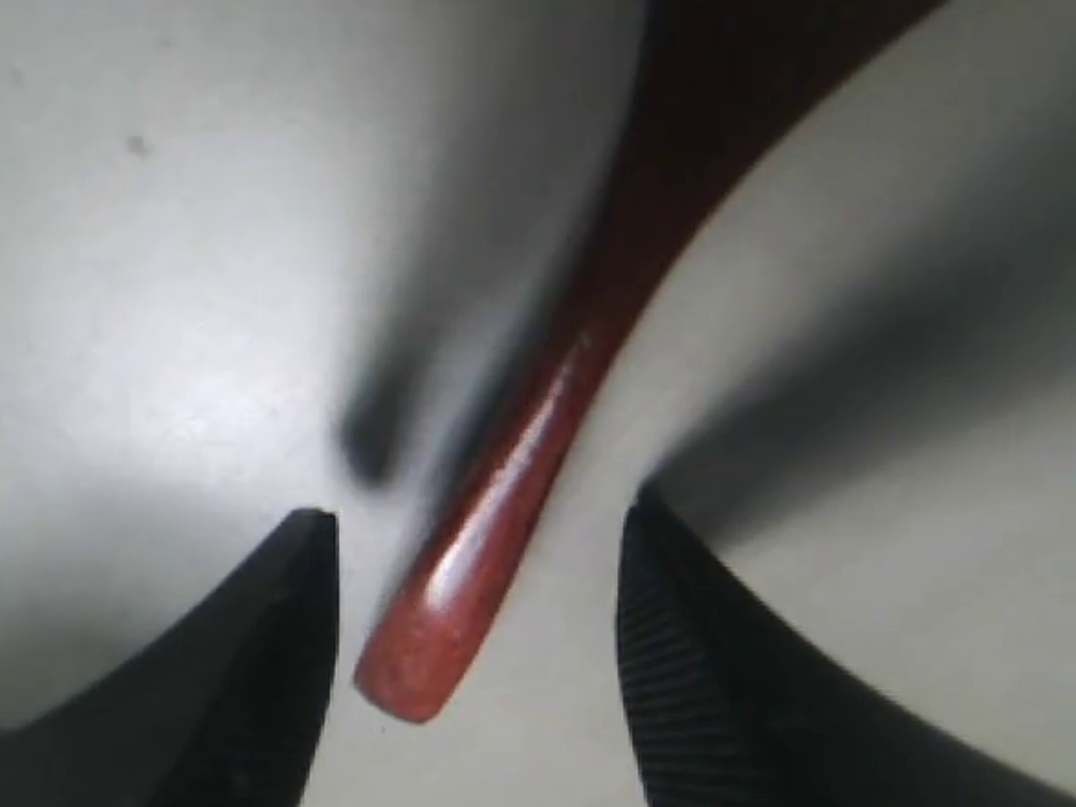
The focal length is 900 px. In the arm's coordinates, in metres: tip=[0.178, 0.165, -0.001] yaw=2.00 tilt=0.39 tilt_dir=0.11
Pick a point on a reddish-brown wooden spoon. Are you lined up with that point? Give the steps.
Reddish-brown wooden spoon: at (765, 17)
Where the gripper would land: (483, 573)
Offset right in the image ~ 0.022 m
Offset up in the image ~ 0.071 m
Image right, in the arm's axes = (cos(yaw), sin(yaw)) = (cos(2.00), sin(2.00)) = (-0.416, 0.909)
Image up, in the arm's axes = (-sin(yaw), cos(yaw)) = (-0.909, -0.416)
Move = offset right * image right + offset up * image up = 0.022 * (-0.416, 0.909) + 0.071 * (-0.909, -0.416) = (-0.074, -0.010) m
Target = tip + move = (0.178, 0.165) + (-0.074, -0.010) = (0.104, 0.155) m
Distance to move = sqrt((-0.074)**2 + (-0.010)**2) = 0.075 m
Lined up (within 0.02 m)? 0.075 >= 0.02, so no
